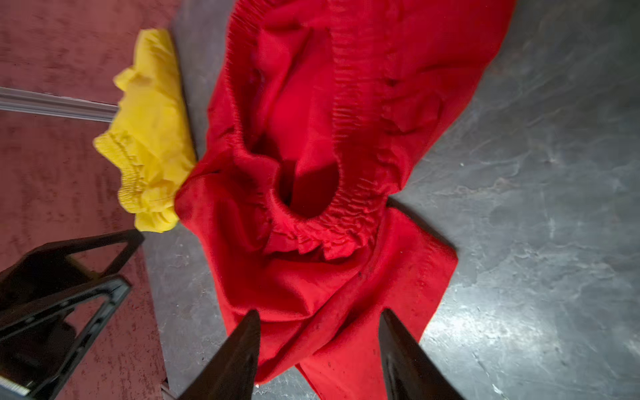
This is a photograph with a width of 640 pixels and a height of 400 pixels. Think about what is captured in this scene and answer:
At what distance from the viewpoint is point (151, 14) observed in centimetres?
41.7

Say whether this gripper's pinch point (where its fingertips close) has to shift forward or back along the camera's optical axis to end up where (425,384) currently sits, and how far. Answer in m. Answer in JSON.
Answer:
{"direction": "back", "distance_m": 0.036}

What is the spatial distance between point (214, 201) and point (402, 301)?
0.591 ft

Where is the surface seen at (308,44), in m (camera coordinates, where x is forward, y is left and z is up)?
(0.211, 0.007, 0.132)

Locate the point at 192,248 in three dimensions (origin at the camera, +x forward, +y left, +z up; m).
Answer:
(0.434, 0.239, -0.096)

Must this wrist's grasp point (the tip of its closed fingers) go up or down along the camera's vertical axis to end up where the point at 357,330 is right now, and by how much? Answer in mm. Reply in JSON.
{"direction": "down", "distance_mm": 61}

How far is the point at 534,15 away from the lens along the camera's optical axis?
13.7 cm

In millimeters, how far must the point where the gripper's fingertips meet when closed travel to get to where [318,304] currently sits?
93

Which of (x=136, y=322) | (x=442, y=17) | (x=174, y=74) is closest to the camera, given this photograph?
(x=442, y=17)

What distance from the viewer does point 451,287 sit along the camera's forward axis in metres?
0.179

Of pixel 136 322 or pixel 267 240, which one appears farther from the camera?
pixel 136 322

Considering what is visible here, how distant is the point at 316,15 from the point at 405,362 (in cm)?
23.8

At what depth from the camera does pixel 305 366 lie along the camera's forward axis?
0.235 meters

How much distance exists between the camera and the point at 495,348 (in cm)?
16.5

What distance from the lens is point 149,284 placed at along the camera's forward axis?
0.647m

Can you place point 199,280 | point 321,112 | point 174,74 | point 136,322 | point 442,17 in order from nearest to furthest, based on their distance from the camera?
point 442,17
point 321,112
point 174,74
point 199,280
point 136,322

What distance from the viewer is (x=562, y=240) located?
0.140m

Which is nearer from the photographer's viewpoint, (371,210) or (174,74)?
(371,210)

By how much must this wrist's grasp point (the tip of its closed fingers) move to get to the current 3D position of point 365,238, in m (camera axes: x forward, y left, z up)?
(0.084, -0.040, 0.018)

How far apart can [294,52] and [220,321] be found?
0.412 m

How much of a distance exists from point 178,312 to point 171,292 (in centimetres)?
4.6

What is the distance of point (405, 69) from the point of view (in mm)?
143

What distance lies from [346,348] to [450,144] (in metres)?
0.184

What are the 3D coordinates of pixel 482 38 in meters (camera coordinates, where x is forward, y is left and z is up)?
(0.135, -0.100, 0.088)

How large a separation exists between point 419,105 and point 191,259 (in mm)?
462

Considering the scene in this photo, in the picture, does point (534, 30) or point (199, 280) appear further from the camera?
point (199, 280)

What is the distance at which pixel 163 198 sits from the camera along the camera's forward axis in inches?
16.04
